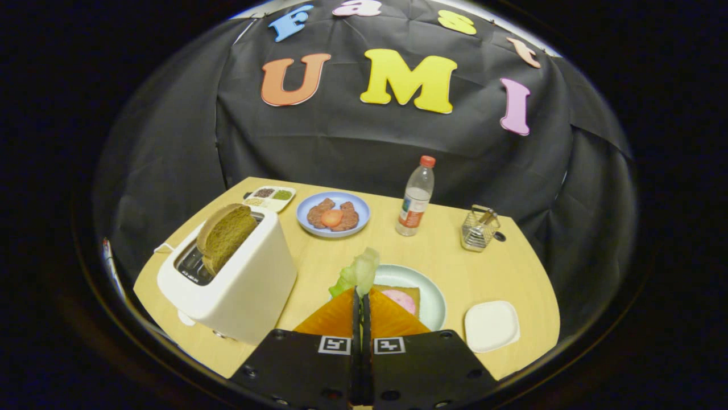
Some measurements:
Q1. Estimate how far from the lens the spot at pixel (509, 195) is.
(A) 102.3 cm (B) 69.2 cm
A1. B

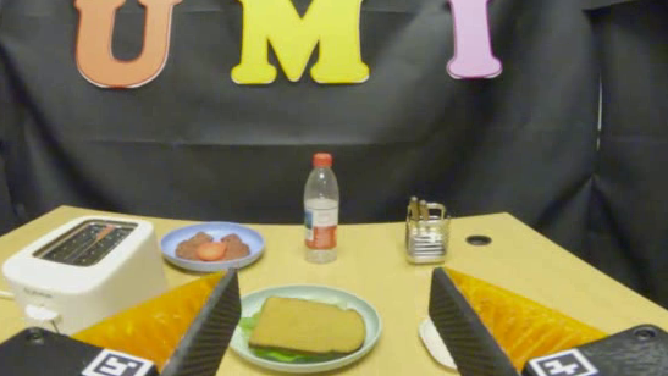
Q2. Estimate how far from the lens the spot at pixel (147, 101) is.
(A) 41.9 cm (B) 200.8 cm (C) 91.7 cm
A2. C

